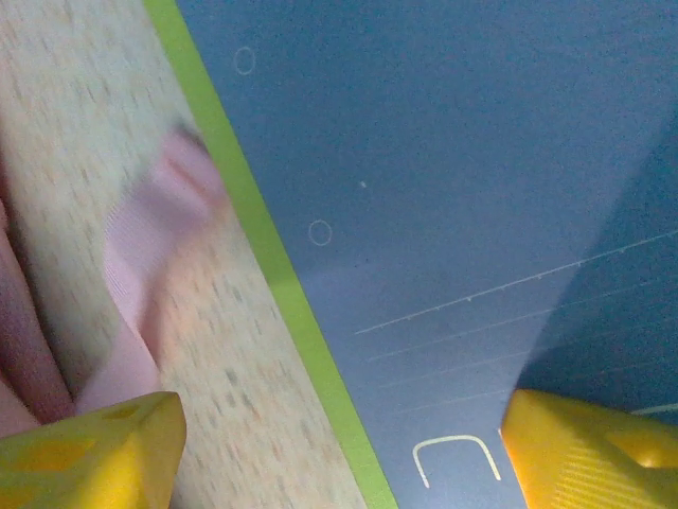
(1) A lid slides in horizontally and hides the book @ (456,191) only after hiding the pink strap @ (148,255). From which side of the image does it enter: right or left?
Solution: left
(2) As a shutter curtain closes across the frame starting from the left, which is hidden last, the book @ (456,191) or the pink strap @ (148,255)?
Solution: the book
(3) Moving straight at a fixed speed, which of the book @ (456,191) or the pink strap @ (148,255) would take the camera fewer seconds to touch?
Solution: the book
